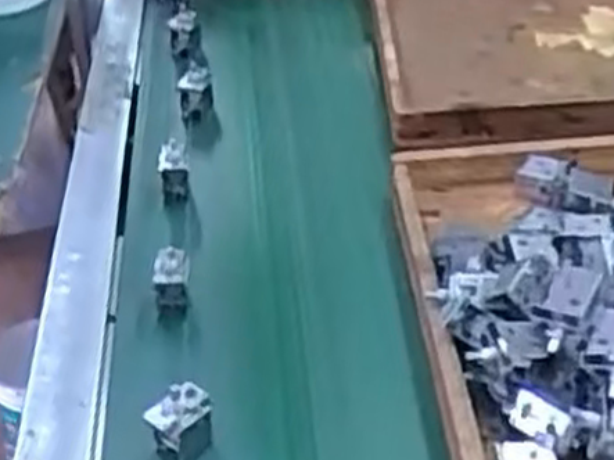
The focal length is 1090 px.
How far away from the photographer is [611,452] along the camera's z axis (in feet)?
1.941

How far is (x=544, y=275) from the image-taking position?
2.191 feet

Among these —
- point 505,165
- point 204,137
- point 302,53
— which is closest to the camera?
point 505,165

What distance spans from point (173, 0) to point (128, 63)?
12.5cm

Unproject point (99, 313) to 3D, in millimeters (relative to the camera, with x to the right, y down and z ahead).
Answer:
(-151, 61, 792)

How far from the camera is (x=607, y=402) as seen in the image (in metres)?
0.613

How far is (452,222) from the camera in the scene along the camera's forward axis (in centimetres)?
81.8

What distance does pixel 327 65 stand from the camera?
111.4 cm

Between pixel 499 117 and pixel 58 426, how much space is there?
0.433 m

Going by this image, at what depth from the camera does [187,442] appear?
2.166 ft

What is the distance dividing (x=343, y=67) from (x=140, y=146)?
269 mm

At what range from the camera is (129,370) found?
748 mm

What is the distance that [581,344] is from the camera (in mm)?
636

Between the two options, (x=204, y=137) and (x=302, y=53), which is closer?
(x=204, y=137)

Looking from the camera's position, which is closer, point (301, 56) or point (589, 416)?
point (589, 416)

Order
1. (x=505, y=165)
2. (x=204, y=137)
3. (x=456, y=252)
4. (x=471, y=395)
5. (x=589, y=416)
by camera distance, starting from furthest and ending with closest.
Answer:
(x=204, y=137), (x=505, y=165), (x=456, y=252), (x=471, y=395), (x=589, y=416)

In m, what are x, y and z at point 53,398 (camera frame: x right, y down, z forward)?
(-0.162, 0.108, 0.695)

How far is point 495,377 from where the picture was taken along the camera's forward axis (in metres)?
0.641

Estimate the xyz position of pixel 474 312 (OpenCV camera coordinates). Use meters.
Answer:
(0.102, 0.050, 0.683)

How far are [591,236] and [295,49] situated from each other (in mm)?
506

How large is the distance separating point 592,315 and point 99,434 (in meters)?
0.310

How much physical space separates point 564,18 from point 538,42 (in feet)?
0.192

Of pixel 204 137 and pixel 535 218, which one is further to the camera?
pixel 204 137
